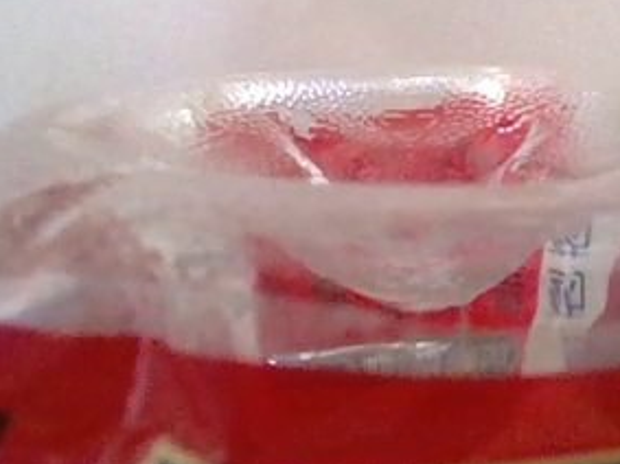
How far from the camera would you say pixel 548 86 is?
15.6 cm

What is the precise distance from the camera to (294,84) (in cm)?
14.5

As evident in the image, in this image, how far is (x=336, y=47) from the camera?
0.145 metres

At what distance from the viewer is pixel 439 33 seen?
5.82 inches

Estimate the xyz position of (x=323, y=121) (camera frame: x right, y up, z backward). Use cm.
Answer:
(0.2, 1.9, -14.8)

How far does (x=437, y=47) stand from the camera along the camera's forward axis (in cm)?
14.8

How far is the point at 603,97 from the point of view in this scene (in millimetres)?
158

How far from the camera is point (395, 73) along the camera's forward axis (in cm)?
14.8

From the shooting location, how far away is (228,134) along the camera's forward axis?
0.146 meters

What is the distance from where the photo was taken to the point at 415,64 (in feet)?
0.482
